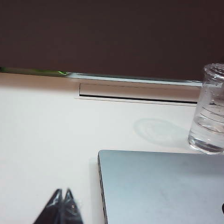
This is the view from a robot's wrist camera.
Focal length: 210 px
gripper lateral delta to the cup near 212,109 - right: 216mm
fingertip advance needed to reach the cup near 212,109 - 243mm
